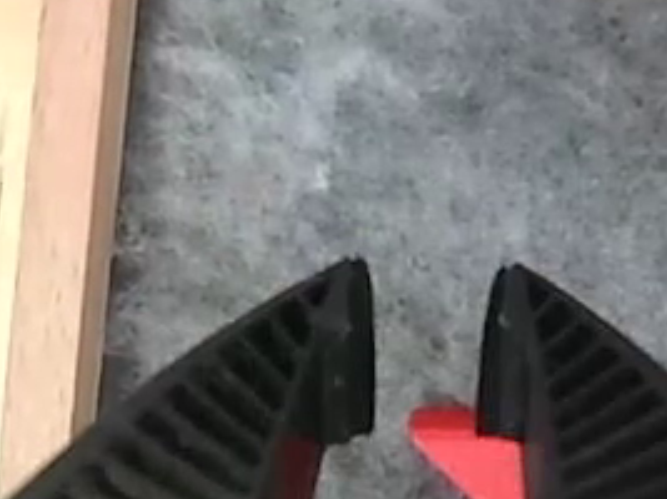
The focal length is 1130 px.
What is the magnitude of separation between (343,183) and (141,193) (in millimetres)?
29

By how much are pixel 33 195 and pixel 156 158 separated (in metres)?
0.017

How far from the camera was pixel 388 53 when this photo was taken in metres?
0.153

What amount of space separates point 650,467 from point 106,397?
3.71 inches

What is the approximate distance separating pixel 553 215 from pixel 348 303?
5.0 centimetres

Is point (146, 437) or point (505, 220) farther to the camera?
point (505, 220)

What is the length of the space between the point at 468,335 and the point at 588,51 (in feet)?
0.141

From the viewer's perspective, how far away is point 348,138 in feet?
0.512

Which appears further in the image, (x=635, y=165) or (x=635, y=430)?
(x=635, y=165)

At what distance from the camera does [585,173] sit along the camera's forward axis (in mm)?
153

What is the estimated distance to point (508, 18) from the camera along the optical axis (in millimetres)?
150

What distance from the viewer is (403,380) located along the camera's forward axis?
16.2cm

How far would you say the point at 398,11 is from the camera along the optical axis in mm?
152

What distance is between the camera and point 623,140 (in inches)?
5.95

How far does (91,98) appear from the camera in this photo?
0.507 ft

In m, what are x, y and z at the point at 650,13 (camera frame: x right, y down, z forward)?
(0.042, -0.031, 0.147)

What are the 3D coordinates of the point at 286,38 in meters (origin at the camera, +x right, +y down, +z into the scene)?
(-0.007, -0.029, 0.155)

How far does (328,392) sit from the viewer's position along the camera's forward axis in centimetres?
11.3

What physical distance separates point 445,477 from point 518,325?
5.3cm

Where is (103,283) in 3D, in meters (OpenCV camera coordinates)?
(-0.032, 0.004, 0.164)
